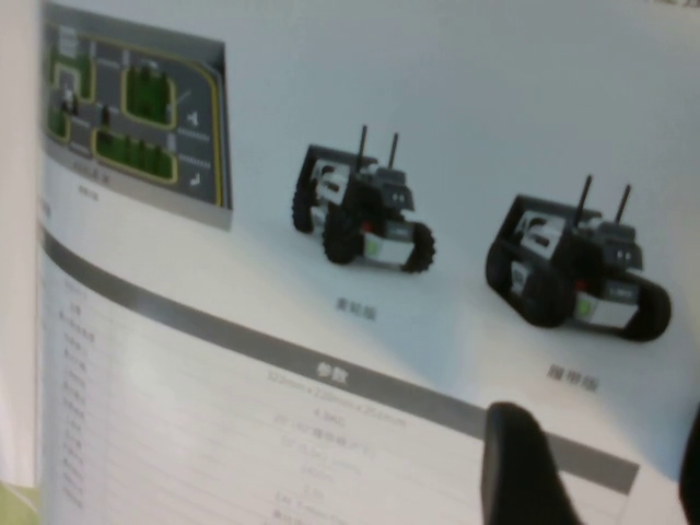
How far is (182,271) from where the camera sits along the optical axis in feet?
0.52

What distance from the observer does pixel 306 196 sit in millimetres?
137

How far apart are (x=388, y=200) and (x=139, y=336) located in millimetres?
80

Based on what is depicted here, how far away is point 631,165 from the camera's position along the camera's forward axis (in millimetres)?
112

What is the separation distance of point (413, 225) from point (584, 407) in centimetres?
4.7

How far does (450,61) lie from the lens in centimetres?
11.9

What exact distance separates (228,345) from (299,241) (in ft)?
0.11

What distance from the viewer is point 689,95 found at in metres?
0.10

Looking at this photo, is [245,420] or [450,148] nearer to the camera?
[450,148]

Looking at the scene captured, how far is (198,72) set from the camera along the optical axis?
14.2 cm

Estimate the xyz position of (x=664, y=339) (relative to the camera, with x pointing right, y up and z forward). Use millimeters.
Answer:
(55, -11, 117)

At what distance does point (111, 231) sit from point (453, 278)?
89 millimetres

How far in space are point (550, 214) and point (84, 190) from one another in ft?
0.38

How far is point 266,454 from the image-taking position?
161 millimetres

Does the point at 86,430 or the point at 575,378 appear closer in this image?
the point at 575,378

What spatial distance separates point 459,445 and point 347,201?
0.183ft

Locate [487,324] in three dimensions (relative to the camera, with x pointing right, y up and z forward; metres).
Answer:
(0.027, -0.009, 0.129)

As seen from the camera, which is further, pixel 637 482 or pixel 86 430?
pixel 86 430

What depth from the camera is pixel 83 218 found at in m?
0.17

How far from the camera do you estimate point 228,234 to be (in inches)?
5.86

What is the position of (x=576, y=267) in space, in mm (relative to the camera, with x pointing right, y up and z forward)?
(41, 2, 120)
